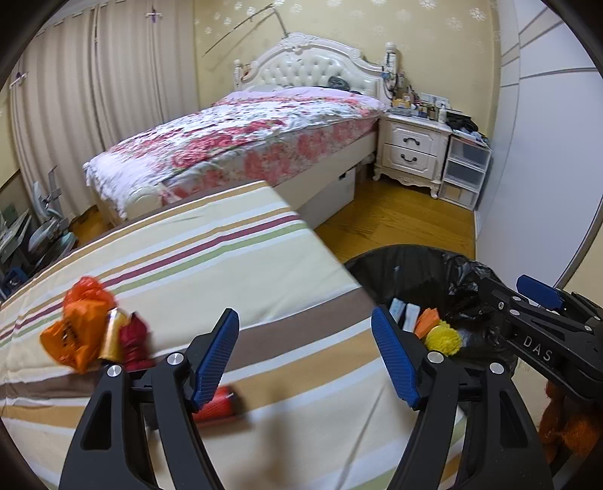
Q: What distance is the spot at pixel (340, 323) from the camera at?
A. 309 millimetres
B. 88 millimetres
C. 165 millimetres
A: C.
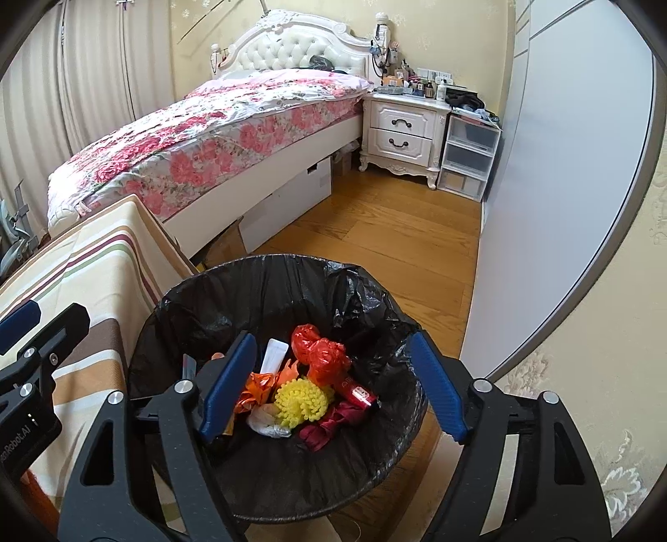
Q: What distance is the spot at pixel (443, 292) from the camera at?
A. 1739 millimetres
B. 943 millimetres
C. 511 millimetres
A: B.
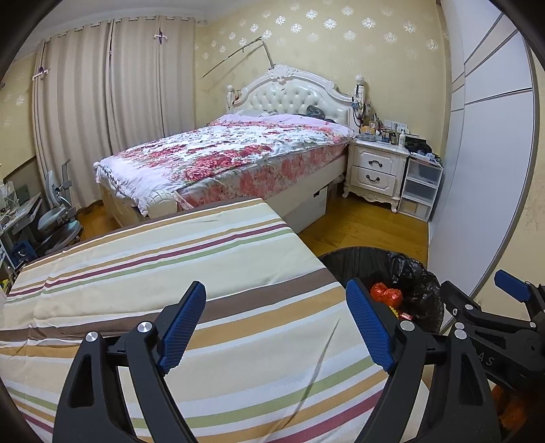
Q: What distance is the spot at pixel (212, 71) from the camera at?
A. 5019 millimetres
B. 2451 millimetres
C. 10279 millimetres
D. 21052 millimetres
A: B.
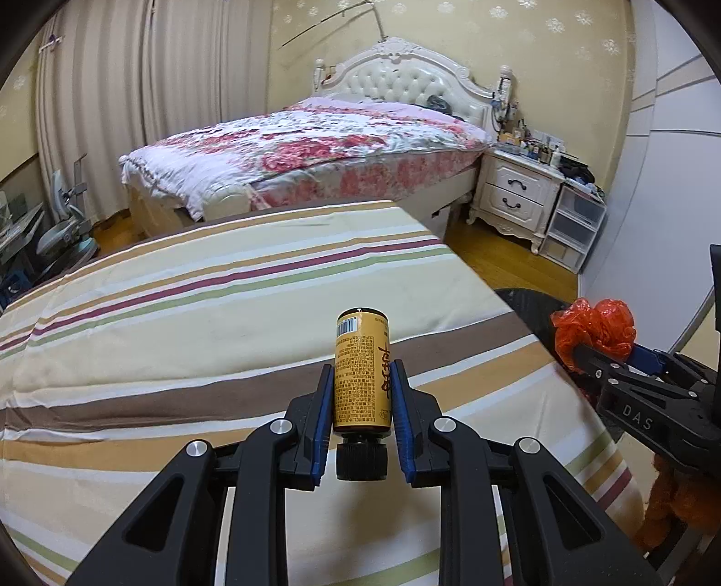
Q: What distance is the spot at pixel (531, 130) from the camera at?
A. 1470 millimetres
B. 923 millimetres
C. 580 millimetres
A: A.
